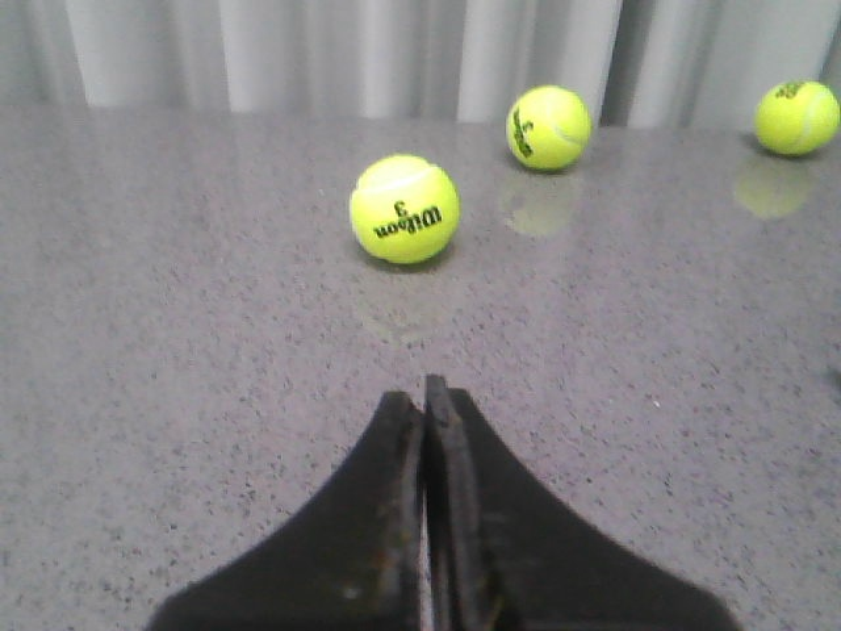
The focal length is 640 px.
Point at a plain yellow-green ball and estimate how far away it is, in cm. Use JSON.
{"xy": [404, 197], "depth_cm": 37.1}
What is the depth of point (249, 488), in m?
0.264
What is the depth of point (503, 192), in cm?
50.2
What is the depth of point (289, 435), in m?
0.288
